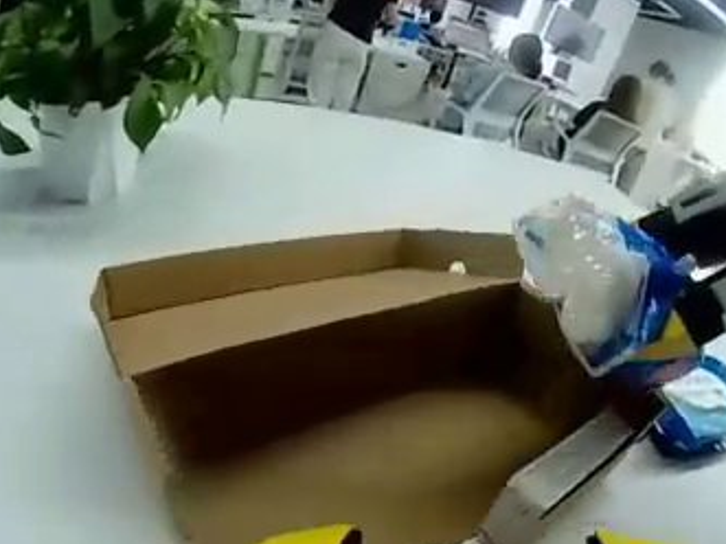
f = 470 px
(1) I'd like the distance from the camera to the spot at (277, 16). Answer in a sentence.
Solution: The spot at (277, 16) appears at a camera distance of 450.0 cm.
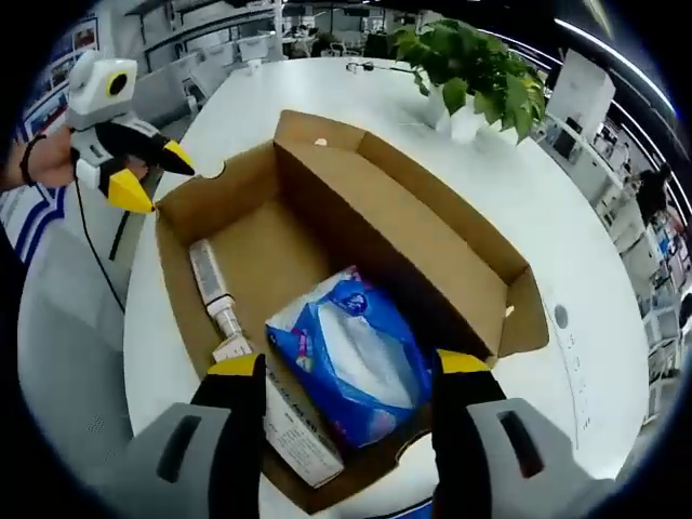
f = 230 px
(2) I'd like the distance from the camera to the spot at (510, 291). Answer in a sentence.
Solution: The spot at (510, 291) appears at a camera distance of 20.1 cm.
